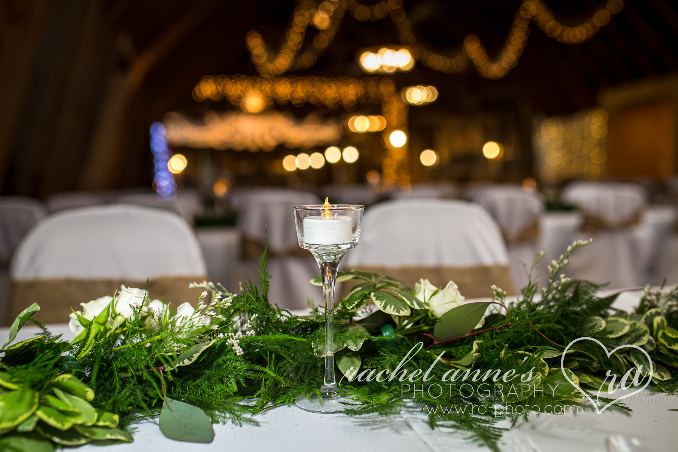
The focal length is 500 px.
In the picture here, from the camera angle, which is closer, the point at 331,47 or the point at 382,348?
the point at 382,348

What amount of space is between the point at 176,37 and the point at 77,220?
6428mm

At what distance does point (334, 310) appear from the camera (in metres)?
0.62

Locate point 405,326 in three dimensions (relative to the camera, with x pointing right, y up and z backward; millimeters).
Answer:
(89, -136, -672)

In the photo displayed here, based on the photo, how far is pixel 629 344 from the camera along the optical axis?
2.19ft

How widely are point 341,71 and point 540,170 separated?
560 centimetres

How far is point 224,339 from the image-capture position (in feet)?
2.00

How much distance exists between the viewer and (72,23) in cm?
411

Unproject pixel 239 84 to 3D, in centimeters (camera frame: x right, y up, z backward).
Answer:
(-241, 342, -1202)

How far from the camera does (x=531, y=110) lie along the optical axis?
12609mm

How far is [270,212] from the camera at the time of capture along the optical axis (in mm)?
2820

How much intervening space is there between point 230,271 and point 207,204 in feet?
4.84

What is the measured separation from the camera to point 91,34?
4543 mm

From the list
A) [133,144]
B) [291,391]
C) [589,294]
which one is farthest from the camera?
[133,144]

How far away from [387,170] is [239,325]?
10126 millimetres

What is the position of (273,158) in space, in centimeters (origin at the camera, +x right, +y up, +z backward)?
(-255, 260, -1928)

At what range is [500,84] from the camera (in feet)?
44.0

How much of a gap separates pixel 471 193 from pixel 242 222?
113 inches

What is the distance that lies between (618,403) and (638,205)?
3412 millimetres

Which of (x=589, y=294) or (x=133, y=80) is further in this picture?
(x=133, y=80)

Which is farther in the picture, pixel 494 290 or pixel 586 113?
pixel 586 113

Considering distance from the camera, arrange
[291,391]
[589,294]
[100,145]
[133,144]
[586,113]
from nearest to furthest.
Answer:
[291,391] → [589,294] → [100,145] → [133,144] → [586,113]

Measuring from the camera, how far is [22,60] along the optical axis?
3.31 meters
